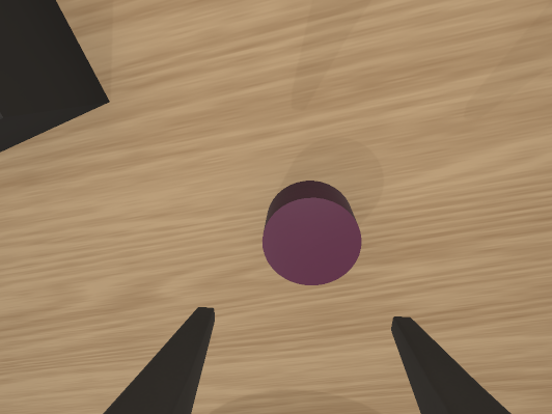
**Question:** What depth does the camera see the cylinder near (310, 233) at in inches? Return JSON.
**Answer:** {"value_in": 7.0}

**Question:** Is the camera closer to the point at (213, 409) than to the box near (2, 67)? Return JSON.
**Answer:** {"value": false}

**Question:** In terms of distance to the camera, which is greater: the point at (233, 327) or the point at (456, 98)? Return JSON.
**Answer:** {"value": "point at (233, 327)"}

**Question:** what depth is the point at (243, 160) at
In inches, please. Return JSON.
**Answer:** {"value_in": 7.7}

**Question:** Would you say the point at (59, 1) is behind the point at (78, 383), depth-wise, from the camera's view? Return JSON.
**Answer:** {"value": false}

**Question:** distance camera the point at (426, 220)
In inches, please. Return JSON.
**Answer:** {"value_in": 8.0}

